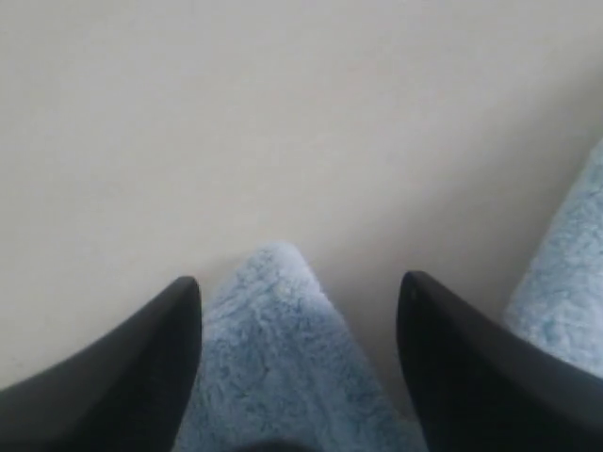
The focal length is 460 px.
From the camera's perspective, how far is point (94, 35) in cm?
20.1

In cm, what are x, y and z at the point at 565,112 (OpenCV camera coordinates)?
(8.7, -3.0, 15.4)

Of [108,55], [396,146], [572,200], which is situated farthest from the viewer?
[108,55]

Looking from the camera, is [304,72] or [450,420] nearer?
[450,420]

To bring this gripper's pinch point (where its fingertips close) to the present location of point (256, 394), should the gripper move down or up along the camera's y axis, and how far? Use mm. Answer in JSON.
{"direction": "down", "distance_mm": 22}

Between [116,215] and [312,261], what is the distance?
0.077 metres

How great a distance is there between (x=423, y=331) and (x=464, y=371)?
2.0 centimetres

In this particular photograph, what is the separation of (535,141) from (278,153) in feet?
0.284

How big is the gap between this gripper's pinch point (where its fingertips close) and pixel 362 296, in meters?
0.036

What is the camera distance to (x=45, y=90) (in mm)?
198

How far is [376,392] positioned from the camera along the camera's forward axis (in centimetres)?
12.8

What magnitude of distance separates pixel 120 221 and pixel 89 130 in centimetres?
4.3

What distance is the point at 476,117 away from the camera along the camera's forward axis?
0.159 m

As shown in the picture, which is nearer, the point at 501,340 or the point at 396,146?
the point at 501,340

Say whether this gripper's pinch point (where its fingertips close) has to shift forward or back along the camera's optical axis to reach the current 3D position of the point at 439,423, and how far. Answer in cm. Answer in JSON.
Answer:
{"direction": "back", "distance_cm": 2.5}

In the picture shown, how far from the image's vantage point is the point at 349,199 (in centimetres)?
15.9

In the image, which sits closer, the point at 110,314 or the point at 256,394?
the point at 256,394

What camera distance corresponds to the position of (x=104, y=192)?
180 millimetres

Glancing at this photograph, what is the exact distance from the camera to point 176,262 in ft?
0.543

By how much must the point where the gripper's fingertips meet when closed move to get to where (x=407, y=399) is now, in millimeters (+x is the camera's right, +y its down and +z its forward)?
(29, 24, 15)

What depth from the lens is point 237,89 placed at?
181 millimetres

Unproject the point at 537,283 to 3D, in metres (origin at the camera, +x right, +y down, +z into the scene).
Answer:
(0.064, 0.021, 0.126)

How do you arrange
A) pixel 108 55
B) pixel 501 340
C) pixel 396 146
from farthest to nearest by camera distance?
pixel 108 55
pixel 396 146
pixel 501 340

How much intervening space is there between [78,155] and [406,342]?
0.477ft

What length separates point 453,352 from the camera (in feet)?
0.287

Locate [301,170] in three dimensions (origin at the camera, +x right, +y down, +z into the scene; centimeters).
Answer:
(0.1, -1.2, 16.6)
